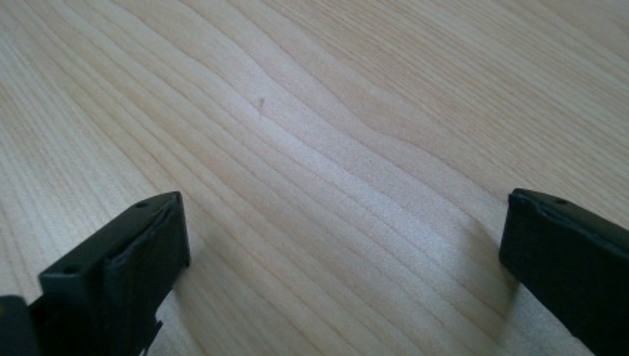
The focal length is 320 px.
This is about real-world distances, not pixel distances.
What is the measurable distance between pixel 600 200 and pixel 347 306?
9.1 cm

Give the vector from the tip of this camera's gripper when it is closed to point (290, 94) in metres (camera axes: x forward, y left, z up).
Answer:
(0.011, 0.018, 0.039)

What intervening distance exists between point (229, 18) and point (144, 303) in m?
0.12

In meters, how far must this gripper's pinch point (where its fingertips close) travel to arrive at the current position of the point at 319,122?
0.03

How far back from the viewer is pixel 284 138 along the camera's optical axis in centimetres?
11.5

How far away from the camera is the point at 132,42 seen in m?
0.13

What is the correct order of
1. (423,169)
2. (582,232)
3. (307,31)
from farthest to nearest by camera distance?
(307,31) > (423,169) > (582,232)

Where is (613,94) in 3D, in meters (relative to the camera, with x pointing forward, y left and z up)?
(0.124, -0.115, 0.032)

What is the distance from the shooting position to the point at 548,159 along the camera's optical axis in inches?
4.43

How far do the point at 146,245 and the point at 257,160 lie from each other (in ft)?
0.18

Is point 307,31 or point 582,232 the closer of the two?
point 582,232

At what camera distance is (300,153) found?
113mm

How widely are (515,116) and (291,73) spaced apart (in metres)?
0.09

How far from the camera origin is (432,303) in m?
0.09

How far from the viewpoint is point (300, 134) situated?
0.12m

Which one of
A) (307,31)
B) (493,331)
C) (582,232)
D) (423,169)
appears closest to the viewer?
(582,232)

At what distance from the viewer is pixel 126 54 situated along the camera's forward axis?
0.13 m

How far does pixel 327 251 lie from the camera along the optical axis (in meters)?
0.10

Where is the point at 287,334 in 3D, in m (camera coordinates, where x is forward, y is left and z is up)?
(0.090, 0.007, -0.044)

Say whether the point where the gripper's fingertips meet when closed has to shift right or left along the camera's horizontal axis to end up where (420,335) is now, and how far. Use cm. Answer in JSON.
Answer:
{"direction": "right", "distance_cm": 2.1}

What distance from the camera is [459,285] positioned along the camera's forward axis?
0.312 ft

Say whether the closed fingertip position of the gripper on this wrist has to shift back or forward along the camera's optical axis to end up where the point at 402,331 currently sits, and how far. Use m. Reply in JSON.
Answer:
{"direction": "back", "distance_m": 0.022}

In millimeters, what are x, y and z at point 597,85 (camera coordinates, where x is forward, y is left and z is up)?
(125, -111, 36)

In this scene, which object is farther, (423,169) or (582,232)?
(423,169)

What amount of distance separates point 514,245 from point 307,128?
0.240ft
